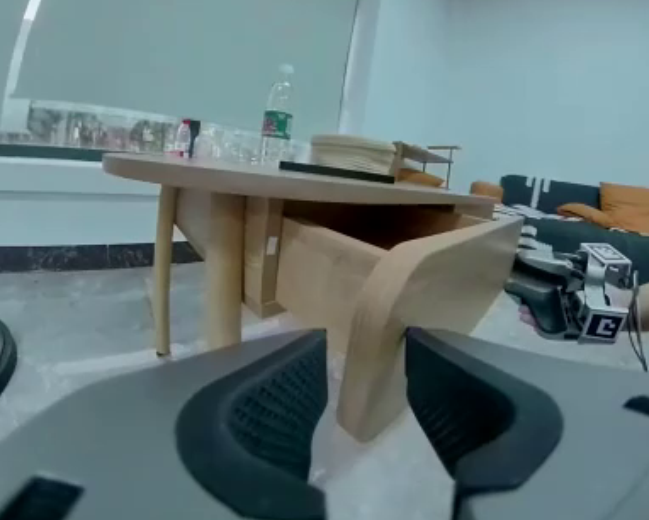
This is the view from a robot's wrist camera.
[request] What's the depth of point (199, 294) in this frame? Roughly is fine. Tell me briefly.
[reply] Around 1.0 m.
[request] Identify the one closer to the camera: point (527, 157) or point (248, 102). Tell me briefly.
[reply] The closer one is point (248, 102).
[request] Can you tell if point (361, 22) is more than 0.79 m away from the camera?
[reply] Yes
[request] At what distance from the camera does point (534, 77) appear? Roughly is fine. Tell me briefly.
[reply] 1.4 m, roughly.
[request] what is distance of point (184, 31) to the camera
Roughly is fine. Tell me briefly.
[reply] Approximately 0.9 m.
[request] How far apart are point (527, 157) and point (534, 77) in real space, point to point? Roughly is fine. Tell me briefly.
[reply] The distance is about 0.7 m.
[request] please estimate depth for point (367, 126)
Roughly is fine. Tell me briefly.
[reply] Point (367, 126) sits about 1.5 m away.
